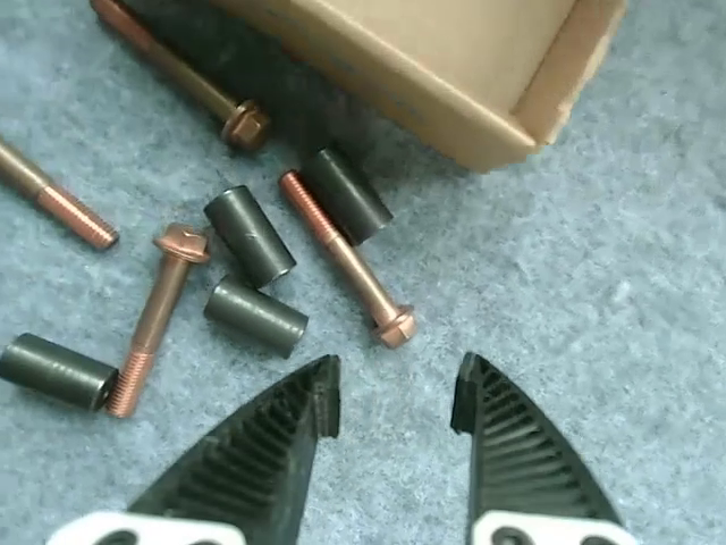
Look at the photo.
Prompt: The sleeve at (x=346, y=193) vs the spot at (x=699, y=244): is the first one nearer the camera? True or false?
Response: True

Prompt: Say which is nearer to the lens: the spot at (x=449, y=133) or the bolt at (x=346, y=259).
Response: The spot at (x=449, y=133)

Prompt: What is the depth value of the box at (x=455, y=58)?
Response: 19.4 centimeters

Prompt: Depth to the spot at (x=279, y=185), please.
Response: 19.0 centimeters

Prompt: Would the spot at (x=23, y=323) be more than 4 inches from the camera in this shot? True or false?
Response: True

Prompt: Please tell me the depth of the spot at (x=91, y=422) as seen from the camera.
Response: 19.2 centimeters

